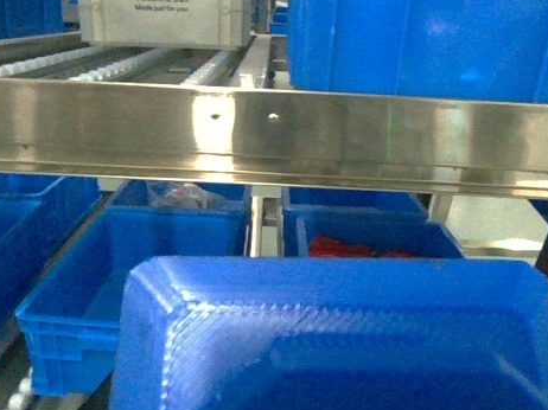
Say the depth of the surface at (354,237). approximately 45.4 in
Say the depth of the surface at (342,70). approximately 18.2 in
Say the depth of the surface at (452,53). approximately 17.8 in
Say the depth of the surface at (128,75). approximately 31.2 in
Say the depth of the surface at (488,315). approximately 2.7 in
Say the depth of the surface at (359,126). approximately 18.4 in
